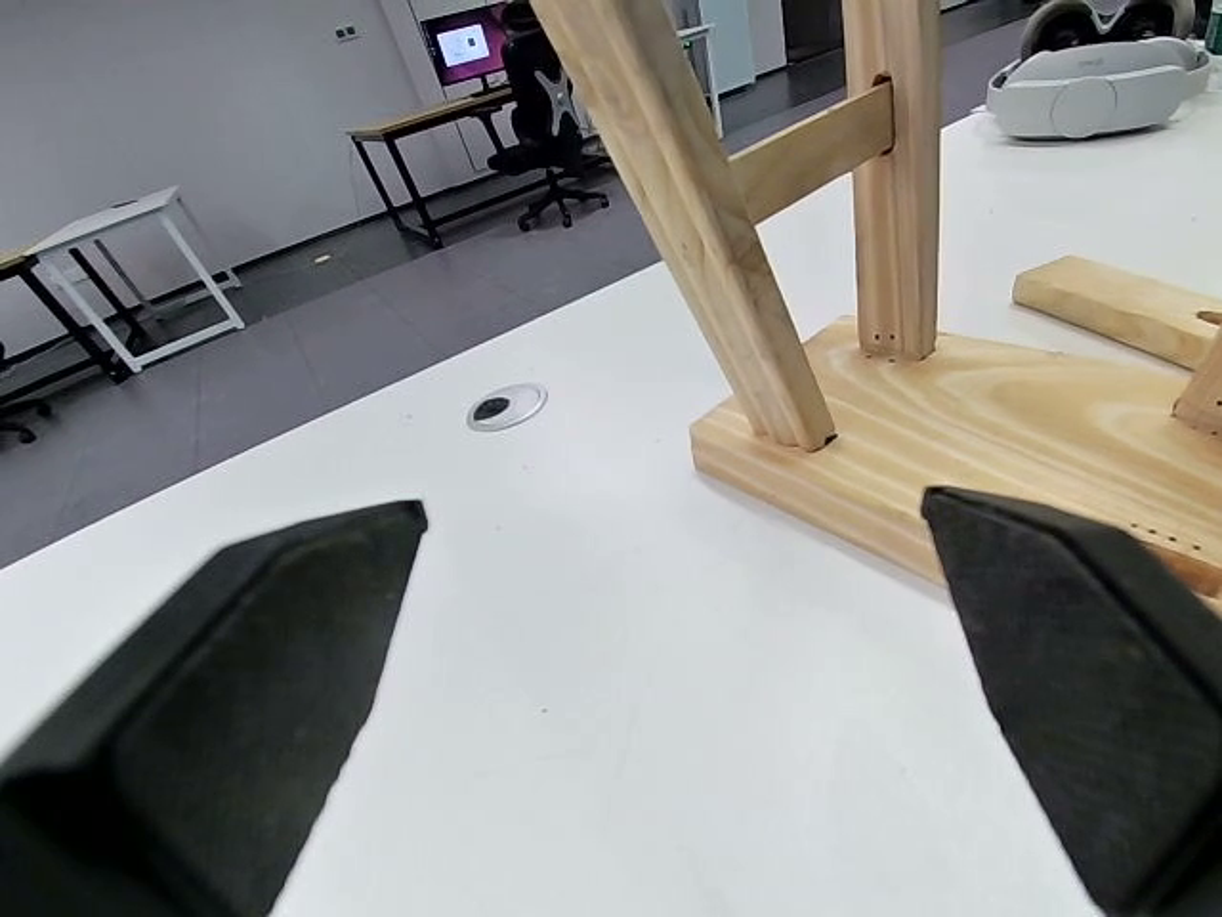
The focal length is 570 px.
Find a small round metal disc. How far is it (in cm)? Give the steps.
Position in the image: (510, 405)
Edge pixels: (468, 423), (546, 392)
Apparent size = √((546 − 468)² + (423 − 392)²) = 84 px
True size ≈ 5.9 cm
Distance = focal length × true size ÷ apparent size = 570 × 5.9 ÷ 84 = 40.0 cm
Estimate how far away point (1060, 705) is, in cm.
6.6
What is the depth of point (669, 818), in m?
0.182
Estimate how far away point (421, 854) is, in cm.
19.0
